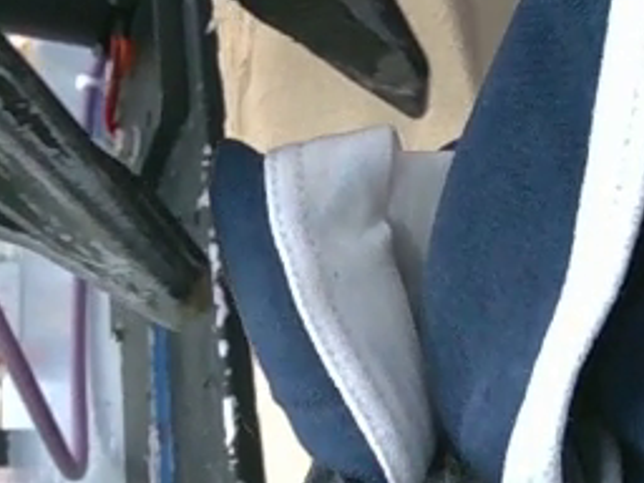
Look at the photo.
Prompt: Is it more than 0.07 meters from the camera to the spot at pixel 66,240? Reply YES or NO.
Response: YES.

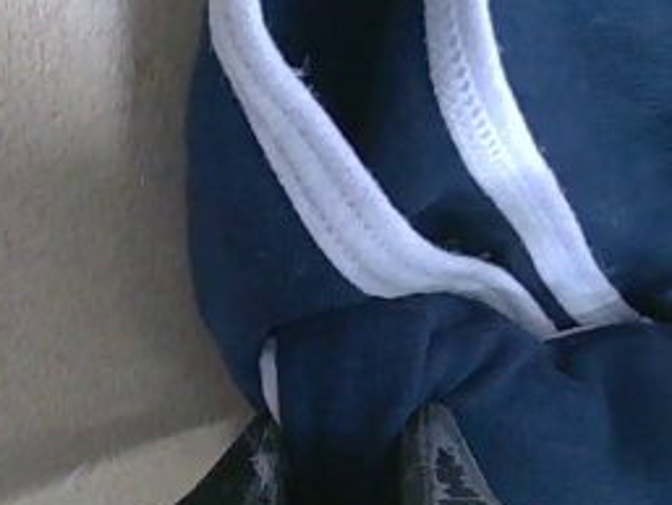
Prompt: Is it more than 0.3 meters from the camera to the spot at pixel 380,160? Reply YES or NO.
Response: NO.

